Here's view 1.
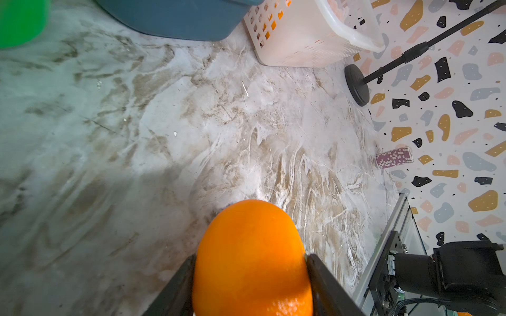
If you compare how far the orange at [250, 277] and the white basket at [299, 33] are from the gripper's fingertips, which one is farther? The white basket
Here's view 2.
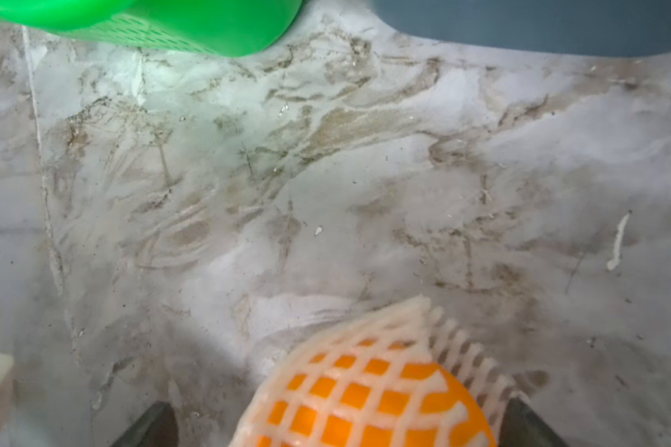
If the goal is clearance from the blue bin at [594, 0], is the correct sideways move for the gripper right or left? Left
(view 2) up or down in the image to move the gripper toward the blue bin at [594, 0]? Up
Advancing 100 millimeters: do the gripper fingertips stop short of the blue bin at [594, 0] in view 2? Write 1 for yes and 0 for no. 0
